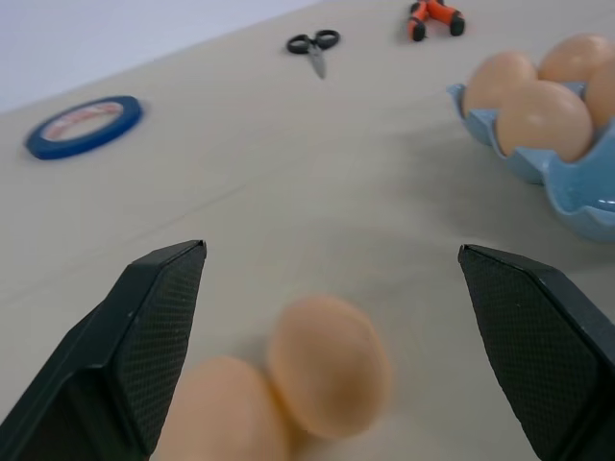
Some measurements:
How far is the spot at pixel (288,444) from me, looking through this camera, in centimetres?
13.3 centimetres

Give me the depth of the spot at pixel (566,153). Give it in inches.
7.2 inches

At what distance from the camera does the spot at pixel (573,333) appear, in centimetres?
6.1 centimetres

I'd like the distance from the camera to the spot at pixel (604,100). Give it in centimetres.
19.4 centimetres

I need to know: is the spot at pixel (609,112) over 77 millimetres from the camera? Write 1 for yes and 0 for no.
1

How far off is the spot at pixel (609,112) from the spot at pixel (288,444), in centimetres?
21.8 centimetres

